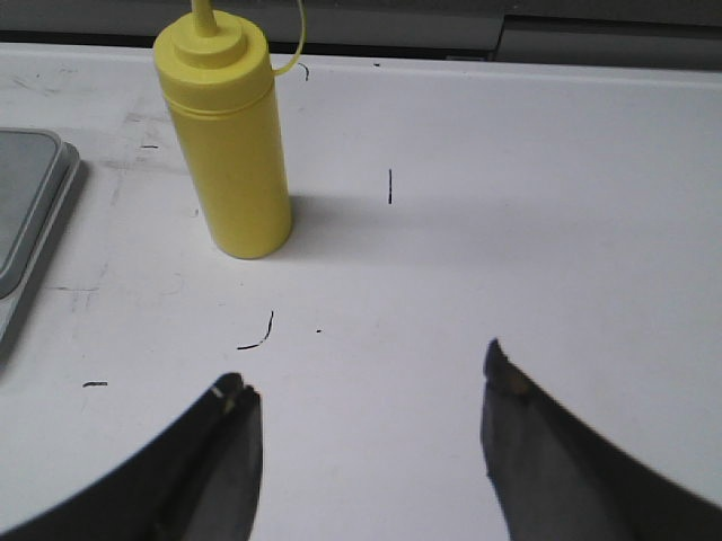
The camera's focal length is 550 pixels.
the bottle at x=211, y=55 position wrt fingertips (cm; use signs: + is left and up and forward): [8, 7, 20]
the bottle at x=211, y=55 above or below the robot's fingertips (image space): above
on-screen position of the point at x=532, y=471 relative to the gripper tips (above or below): below
